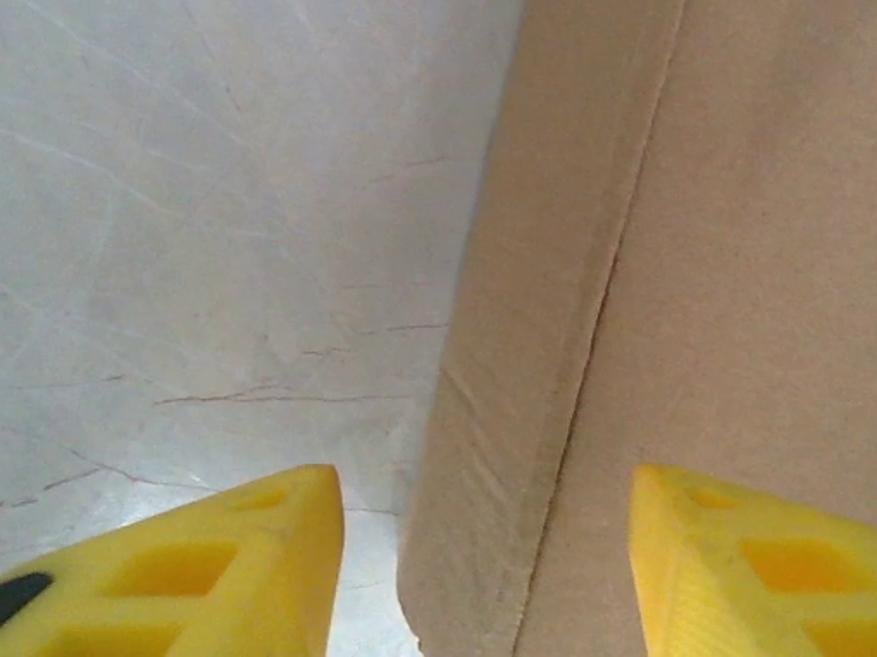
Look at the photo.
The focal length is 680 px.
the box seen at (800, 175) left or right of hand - Right
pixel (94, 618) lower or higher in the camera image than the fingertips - Lower
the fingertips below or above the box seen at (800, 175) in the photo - Below
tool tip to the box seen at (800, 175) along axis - 3 cm
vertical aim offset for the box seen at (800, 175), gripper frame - 4 cm up
